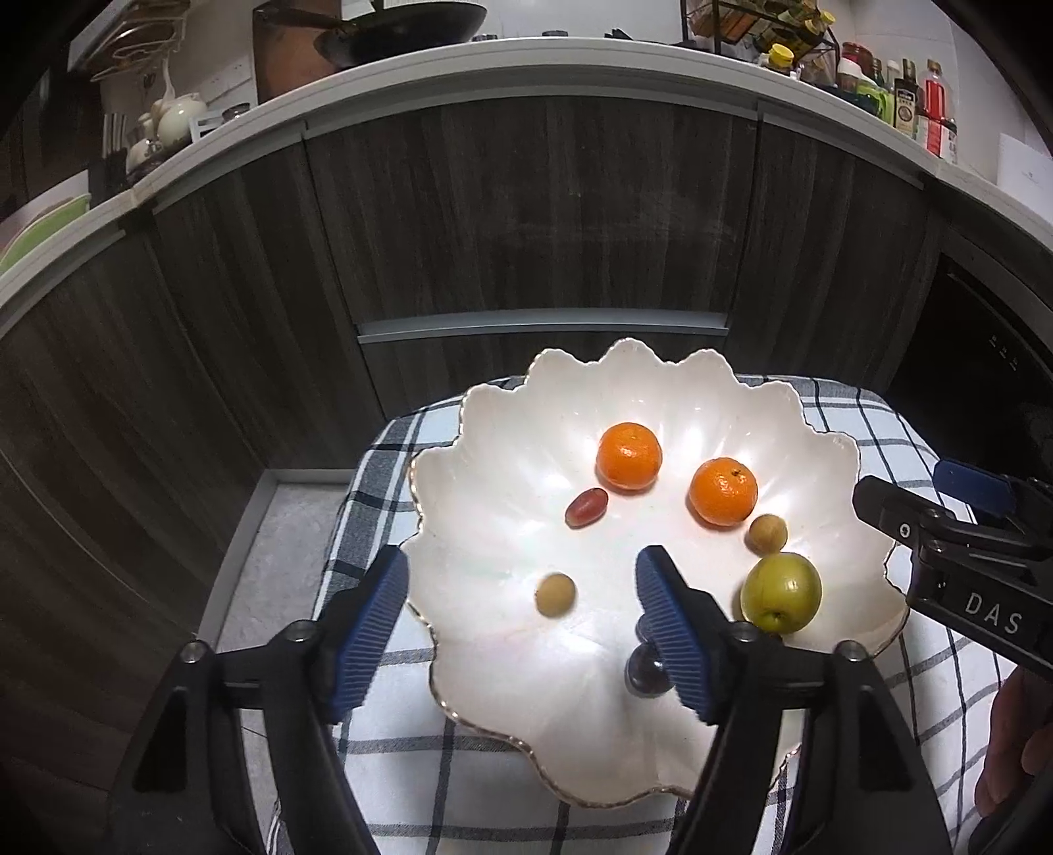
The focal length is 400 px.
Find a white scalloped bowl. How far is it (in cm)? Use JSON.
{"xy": [532, 681], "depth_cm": 17.7}
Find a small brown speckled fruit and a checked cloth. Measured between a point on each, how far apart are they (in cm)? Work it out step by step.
Small brown speckled fruit: pixel (557, 592), depth ≈ 20.6 cm
Checked cloth: pixel (436, 788), depth ≈ 14.8 cm
Difference across the image ≈ 11.5 cm
Depth difference = 20.6 − 14.8 = 5.8 cm
Straight-line distance = √(difference across the image² + depth difference²) = √(11.5² + 5.8²) = 12.9 cm
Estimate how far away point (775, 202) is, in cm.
39.8
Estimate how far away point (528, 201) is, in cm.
44.5
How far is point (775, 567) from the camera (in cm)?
17.5
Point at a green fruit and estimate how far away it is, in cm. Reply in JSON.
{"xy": [780, 595], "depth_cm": 16.5}
